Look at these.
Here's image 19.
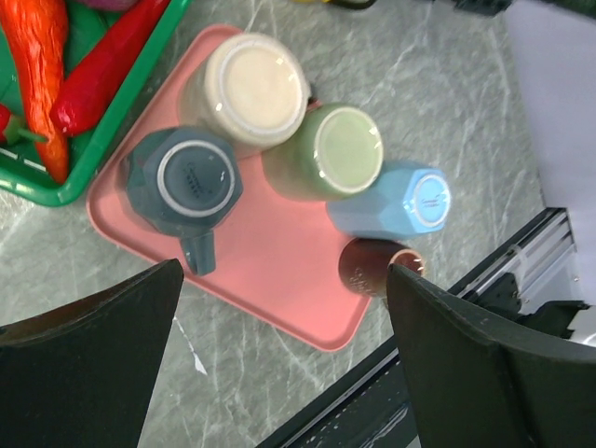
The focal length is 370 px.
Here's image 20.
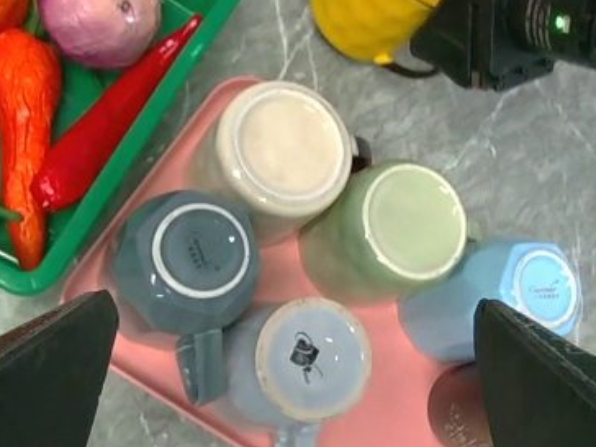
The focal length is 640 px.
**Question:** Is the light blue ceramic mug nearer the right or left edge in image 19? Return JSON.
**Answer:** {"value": "right"}

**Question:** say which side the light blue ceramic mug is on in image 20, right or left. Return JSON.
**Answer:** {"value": "right"}

